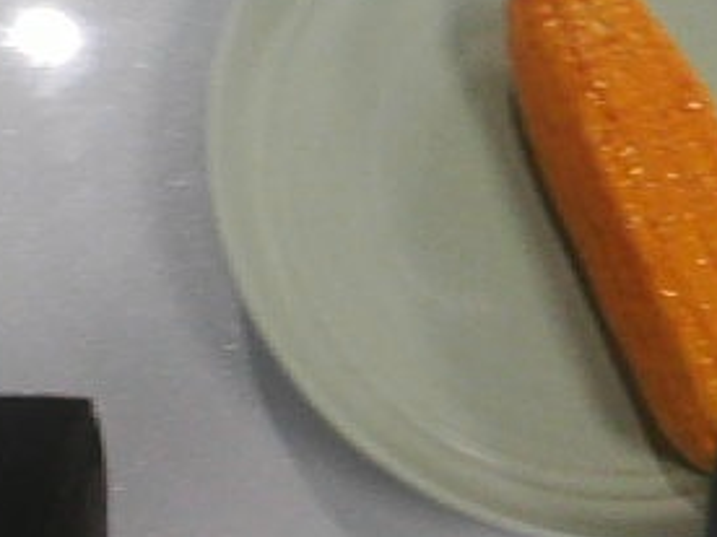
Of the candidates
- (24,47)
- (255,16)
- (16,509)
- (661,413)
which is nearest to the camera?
(16,509)

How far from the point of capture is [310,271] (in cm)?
29.7

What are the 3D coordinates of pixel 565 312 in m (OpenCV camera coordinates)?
(0.049, 0.011, 0.303)

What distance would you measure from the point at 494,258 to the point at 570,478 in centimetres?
5.5

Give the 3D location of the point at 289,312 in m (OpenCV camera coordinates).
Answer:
(-0.015, 0.010, 0.287)

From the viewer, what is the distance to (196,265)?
1.015 ft

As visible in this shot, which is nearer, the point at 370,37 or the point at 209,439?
the point at 209,439

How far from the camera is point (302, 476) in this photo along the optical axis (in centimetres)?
29.5

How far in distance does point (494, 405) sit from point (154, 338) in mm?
81

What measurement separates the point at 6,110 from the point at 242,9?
0.220ft

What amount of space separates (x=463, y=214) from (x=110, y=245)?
8.6 centimetres

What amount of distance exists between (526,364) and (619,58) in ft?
0.244

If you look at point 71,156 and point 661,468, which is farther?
point 71,156

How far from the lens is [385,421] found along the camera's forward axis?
0.924 ft

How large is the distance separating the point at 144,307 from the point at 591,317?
0.106 meters

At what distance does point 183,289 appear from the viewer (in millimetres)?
307

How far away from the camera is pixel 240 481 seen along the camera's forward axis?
0.966 ft

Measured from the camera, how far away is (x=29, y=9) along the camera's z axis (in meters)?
0.329

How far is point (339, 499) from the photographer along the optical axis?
29.4 centimetres

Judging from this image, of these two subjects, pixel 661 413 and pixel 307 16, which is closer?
pixel 661 413

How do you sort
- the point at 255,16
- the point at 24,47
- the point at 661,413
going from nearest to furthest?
the point at 661,413 → the point at 255,16 → the point at 24,47

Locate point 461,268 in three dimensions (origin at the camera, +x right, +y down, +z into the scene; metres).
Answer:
(0.025, 0.000, 0.304)

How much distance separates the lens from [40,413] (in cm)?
10.6
